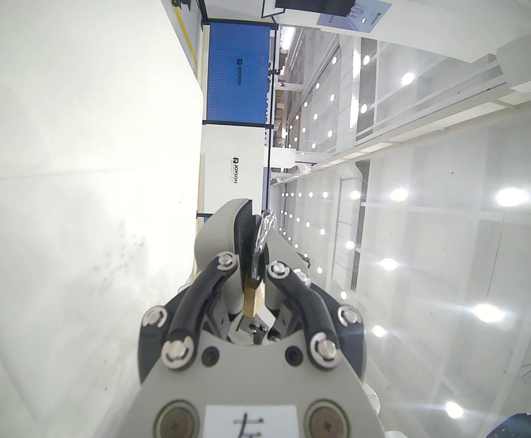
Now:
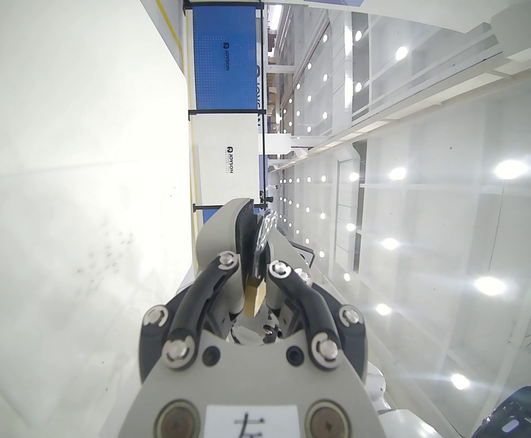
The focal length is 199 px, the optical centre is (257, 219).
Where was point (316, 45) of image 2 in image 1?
[325, 66]
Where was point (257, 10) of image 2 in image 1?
[271, 31]
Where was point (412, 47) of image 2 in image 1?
[418, 74]
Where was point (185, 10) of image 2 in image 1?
[202, 26]
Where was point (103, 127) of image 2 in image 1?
[129, 135]
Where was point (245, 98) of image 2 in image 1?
[254, 112]
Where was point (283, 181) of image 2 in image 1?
[285, 194]
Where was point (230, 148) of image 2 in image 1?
[235, 159]
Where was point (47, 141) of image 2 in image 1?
[82, 145]
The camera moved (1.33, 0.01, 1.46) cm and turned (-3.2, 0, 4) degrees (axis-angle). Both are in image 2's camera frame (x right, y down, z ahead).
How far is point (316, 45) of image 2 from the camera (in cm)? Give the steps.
Match in image 1: (325, 66)
Lens distortion: too large to triangulate
Estimated depth ≈ 599.8 cm
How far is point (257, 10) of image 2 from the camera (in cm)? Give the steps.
Match in image 1: (271, 31)
Lens distortion: too large to triangulate
Estimated depth ≈ 245.4 cm
